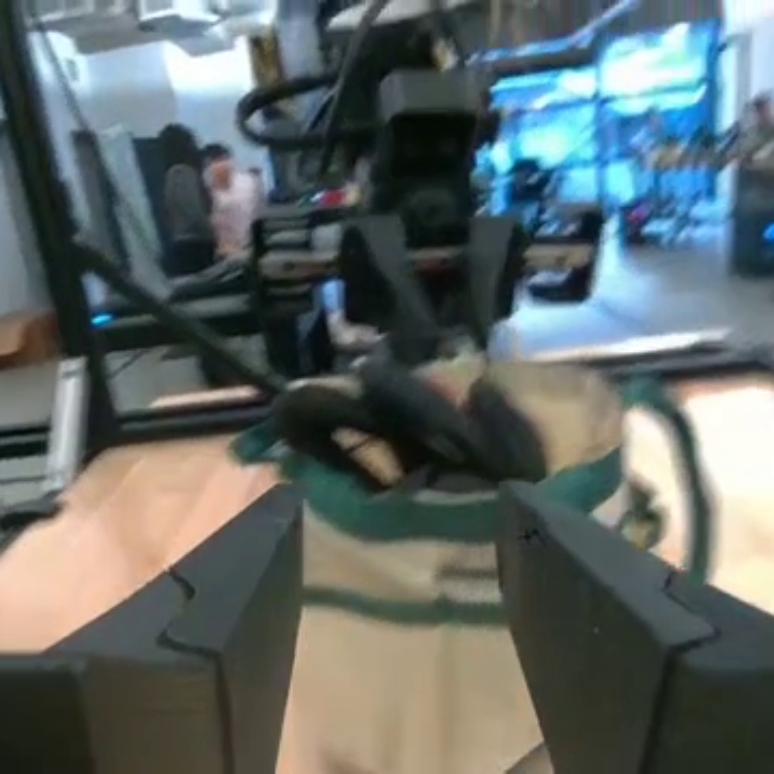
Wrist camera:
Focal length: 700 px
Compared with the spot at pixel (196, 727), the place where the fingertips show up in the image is higher.
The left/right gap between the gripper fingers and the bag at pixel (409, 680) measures 0.6 in right.
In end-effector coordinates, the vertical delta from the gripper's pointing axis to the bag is 5.5 in down.
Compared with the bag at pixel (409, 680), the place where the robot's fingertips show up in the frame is higher.
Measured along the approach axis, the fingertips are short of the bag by 4.4 in.
